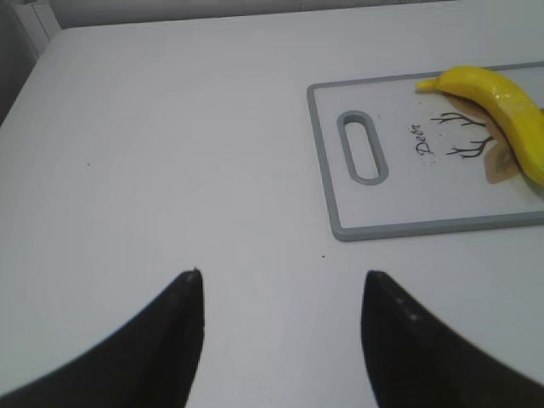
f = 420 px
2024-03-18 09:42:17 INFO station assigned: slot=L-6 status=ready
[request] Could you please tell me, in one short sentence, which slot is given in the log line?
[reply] The slot given is L-6.
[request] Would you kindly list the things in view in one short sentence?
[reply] There is a yellow banana on a white cutting board with a grey border, on a white table, with two dark gripper fingers in front.
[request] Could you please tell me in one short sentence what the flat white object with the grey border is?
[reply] It looks like a cutting board.
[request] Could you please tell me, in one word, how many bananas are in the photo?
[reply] One
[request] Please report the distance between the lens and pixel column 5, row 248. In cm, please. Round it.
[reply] Roughly 41 centimeters
